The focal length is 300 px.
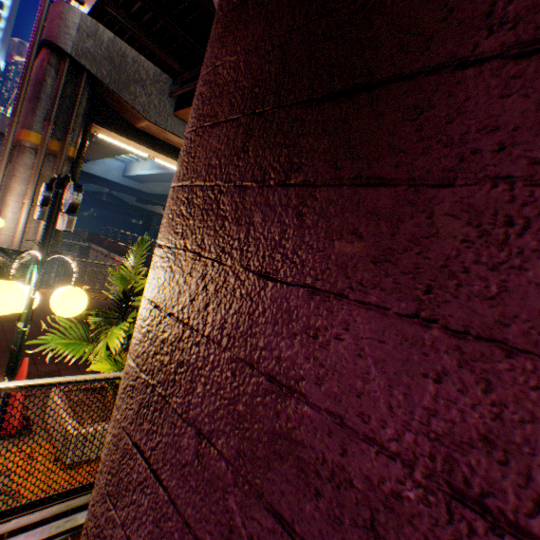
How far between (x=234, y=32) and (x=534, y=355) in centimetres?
221

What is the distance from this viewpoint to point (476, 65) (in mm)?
850

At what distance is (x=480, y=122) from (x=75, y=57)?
1314cm

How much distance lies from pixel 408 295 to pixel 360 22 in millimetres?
1119

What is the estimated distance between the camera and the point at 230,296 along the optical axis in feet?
4.85

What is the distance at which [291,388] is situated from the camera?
1145 mm

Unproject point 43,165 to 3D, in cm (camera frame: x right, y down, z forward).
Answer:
(-743, -345, 1018)

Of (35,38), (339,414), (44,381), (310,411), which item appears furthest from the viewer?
(35,38)

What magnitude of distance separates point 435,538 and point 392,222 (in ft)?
2.79

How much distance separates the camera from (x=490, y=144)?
800 mm

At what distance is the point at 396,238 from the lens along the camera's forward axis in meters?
0.95

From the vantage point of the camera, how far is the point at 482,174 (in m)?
0.80

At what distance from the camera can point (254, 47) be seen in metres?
1.67

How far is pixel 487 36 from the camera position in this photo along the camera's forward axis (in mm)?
841

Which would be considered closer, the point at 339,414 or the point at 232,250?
the point at 339,414

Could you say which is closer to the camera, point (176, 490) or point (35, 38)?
point (176, 490)

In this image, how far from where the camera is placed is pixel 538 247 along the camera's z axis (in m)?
0.70

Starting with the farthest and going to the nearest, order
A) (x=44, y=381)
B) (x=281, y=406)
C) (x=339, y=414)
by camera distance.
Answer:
(x=44, y=381), (x=281, y=406), (x=339, y=414)

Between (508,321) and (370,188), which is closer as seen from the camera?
(508,321)

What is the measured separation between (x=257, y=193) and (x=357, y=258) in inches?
25.5

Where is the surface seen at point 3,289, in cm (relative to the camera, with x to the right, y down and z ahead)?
(-207, 15, 247)

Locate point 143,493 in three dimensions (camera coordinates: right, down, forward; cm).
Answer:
(-68, 121, 173)

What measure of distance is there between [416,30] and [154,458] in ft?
7.47
